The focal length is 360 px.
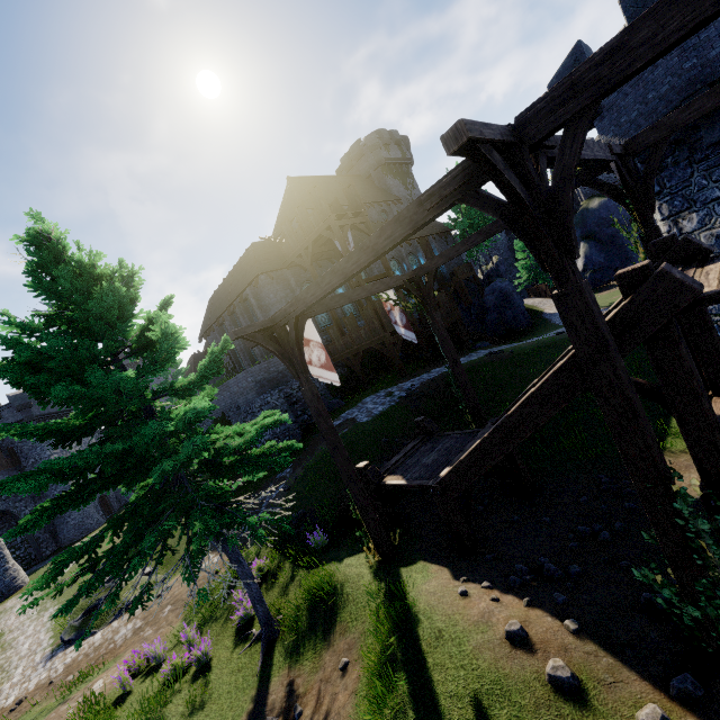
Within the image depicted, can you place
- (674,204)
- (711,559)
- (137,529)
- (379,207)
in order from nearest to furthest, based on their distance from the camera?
(711,559)
(137,529)
(674,204)
(379,207)

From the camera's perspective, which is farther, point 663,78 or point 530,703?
point 663,78

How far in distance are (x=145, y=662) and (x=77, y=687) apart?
313cm

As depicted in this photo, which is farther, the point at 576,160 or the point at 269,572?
the point at 269,572

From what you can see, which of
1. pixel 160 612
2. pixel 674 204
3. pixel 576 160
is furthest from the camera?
pixel 160 612

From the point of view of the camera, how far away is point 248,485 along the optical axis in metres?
21.8

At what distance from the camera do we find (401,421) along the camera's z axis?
56.4ft

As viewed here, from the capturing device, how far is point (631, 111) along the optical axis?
10406 millimetres

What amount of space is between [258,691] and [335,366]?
67.9 ft

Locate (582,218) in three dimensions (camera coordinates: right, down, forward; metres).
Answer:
(29.22, -18.57, 47.34)

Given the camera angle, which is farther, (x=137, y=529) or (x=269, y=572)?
(x=269, y=572)

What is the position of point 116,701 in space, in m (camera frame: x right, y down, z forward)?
(-6.11, 8.57, 9.03)

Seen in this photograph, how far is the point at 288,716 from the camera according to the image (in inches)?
263

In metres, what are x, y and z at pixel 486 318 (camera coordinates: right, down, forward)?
(13.62, -4.42, 38.75)

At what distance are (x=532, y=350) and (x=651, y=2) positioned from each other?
56.4 feet

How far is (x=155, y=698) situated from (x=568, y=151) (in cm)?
1269

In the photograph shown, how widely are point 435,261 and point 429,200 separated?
701 cm

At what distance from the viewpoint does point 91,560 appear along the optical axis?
6891 mm

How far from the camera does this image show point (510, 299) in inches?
1513

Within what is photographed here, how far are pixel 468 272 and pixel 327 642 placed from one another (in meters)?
35.9

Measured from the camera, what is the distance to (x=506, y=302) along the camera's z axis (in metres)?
38.4

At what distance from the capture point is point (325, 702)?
6.39m

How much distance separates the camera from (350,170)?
152 ft
